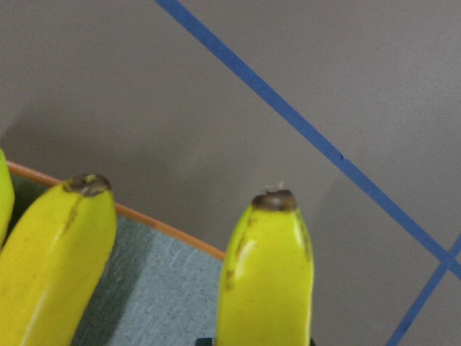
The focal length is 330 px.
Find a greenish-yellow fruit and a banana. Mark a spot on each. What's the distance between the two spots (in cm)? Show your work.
Greenish-yellow fruit: pixel (7, 194), depth ≈ 13.2 cm
Banana: pixel (55, 254), depth ≈ 12.6 cm
Gap in the image plane ≈ 3.1 cm
Depth gap = 13.2 - 12.6 = 0.6 cm
Straight-line distance = sqrt(gap in the image plane^2 + depth gap^2) = sqrt(3.1^2 + 0.6^2) = 3.2 cm
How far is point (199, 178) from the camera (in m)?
0.225
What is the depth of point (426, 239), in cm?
27.4
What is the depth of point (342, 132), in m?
0.247
